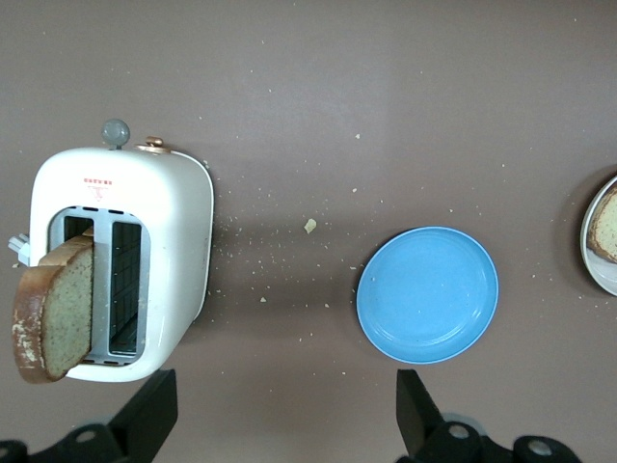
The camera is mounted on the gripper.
[request] What three-part shift, in the hand's frame, reaches the toaster?
[reply] 13.5 cm to the left, 8.2 cm up, 16.8 cm forward
[request] How far apart sideways are the gripper tips and the blue plate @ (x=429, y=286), and in what direction?
[reply] 17.7 cm to the right
[request] Side of the bread slice @ (x=52, y=313) with respect to the end effector: left or right?
[reply] Left
[request] How far in the gripper's pointing direction does the bread slice @ (x=52, y=313) lie beyond the fingertips?
[reply] About 11.6 cm
